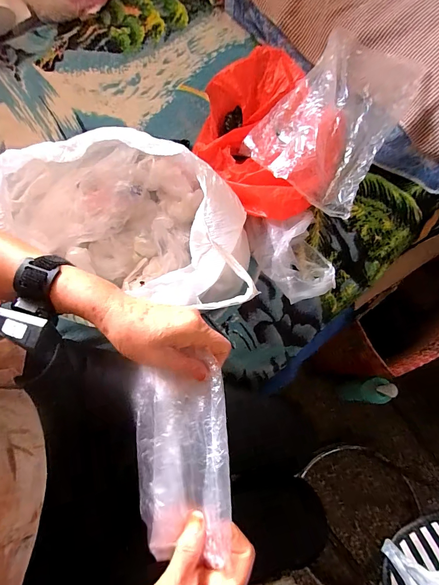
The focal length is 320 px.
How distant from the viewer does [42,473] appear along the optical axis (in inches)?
13.15

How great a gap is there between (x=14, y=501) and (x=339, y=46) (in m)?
0.766

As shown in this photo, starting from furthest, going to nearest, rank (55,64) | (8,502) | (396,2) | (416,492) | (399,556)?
(416,492)
(55,64)
(396,2)
(399,556)
(8,502)

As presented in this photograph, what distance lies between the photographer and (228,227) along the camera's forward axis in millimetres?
447

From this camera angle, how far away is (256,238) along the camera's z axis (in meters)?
0.568

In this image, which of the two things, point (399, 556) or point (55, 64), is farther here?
point (55, 64)

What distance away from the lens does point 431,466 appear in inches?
32.91

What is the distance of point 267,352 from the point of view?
555 mm

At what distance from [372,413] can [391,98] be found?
0.764 meters

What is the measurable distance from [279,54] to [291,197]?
26.3 cm

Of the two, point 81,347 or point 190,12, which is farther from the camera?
point 190,12

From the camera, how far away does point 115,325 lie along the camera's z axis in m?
0.299

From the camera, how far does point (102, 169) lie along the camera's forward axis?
510mm

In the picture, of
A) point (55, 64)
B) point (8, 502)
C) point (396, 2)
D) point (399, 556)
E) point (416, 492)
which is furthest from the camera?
point (416, 492)

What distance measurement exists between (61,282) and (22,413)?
0.561 feet

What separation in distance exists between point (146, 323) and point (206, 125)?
49.4 centimetres

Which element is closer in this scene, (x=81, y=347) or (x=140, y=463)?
(x=140, y=463)

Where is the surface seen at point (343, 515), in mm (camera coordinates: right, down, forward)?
(346, 625, 882)

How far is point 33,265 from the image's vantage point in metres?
0.305

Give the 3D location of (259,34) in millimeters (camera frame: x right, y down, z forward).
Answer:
(85, -553, 675)

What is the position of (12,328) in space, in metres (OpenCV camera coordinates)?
(-0.198, 0.035, 0.302)

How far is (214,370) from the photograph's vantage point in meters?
0.316

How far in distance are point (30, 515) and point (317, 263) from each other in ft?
1.692
